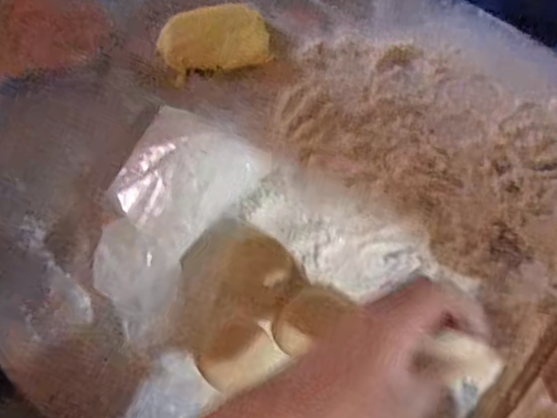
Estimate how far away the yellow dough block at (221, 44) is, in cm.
67.4
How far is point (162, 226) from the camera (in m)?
0.50
